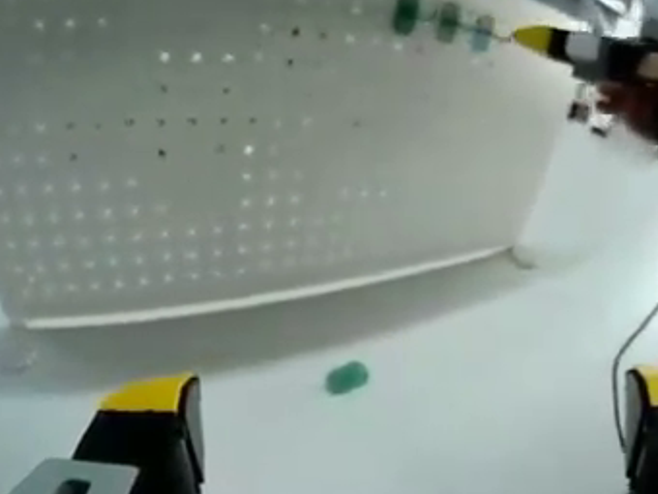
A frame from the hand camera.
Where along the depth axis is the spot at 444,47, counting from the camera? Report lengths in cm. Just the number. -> 35.7
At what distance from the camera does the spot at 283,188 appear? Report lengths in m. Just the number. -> 0.380
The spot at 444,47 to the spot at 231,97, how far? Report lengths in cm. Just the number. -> 21.1
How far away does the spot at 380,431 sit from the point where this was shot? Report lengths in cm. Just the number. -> 33.8
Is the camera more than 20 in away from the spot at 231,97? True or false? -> False
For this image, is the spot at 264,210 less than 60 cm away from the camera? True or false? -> True
